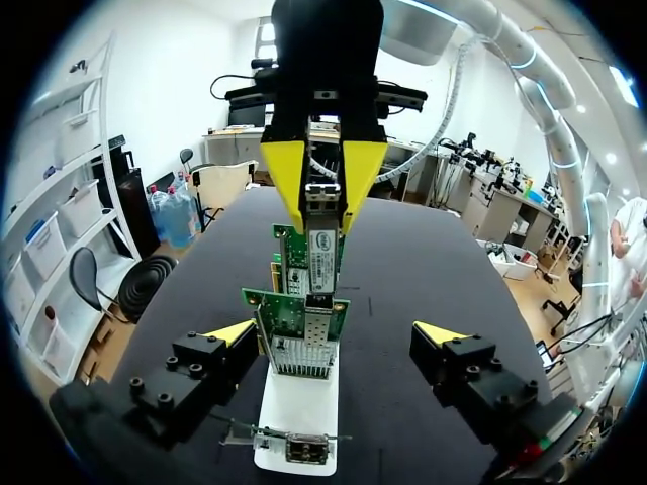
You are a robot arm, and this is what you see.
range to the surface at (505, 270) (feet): 4.8
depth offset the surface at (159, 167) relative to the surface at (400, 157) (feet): -3.2
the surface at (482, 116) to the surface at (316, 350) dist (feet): 11.0
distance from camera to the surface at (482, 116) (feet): 6.5
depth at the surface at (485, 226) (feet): 5.1
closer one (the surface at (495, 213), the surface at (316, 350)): surface at (316, 350)
